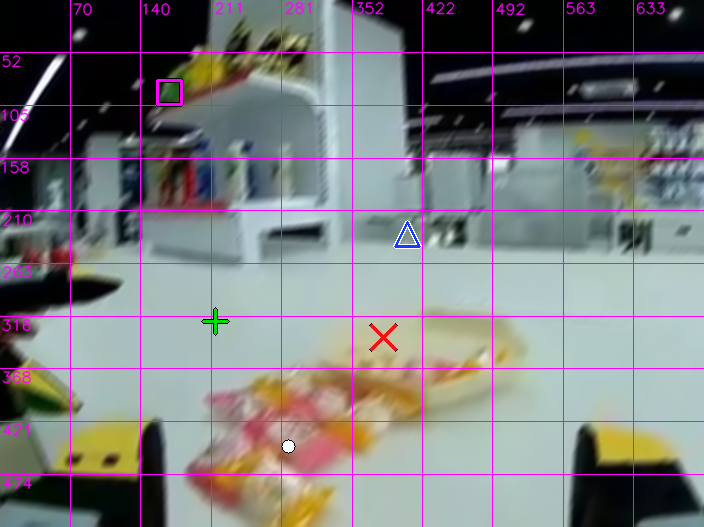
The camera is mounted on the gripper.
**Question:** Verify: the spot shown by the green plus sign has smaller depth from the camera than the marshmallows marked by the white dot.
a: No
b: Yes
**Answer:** a

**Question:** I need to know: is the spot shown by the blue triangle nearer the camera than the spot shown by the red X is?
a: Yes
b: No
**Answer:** b

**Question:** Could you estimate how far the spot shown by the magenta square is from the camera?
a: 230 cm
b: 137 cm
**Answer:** b

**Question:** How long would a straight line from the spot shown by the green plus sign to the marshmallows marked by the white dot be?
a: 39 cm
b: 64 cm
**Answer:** a

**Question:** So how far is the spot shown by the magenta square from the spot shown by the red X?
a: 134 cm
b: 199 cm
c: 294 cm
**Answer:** a

